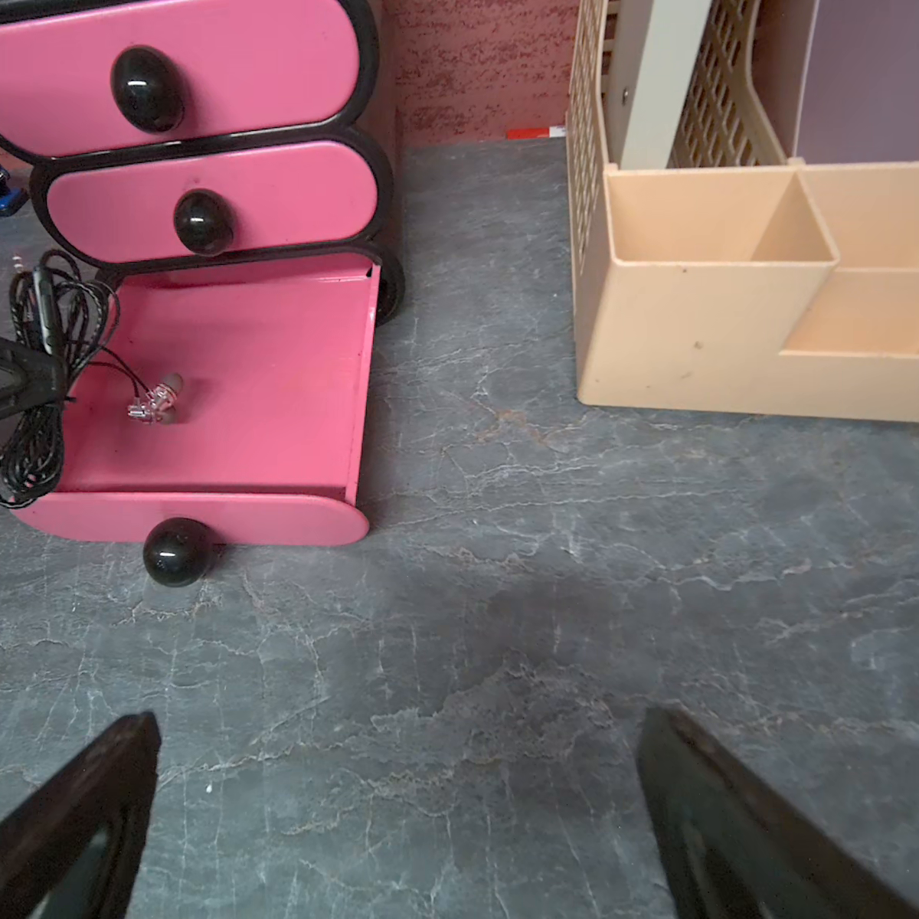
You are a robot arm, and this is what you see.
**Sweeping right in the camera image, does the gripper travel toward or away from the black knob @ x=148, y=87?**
away from

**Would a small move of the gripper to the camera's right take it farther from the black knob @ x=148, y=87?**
yes

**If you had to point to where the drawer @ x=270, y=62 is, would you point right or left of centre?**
left

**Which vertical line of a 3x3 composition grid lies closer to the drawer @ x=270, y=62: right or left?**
left

